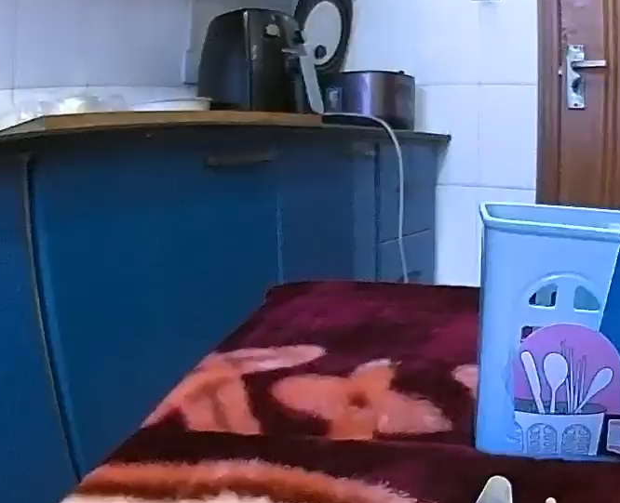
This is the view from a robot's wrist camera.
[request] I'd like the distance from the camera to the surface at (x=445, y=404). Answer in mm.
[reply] 284
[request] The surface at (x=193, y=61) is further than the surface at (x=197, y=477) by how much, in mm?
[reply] 1273
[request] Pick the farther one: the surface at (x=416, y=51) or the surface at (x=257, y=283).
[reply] surface at (x=416, y=51)
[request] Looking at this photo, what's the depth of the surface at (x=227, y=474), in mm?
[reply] 227
